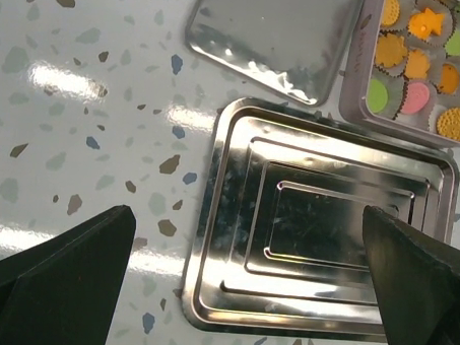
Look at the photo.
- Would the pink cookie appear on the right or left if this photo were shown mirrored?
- left
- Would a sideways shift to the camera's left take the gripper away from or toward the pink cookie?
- away from
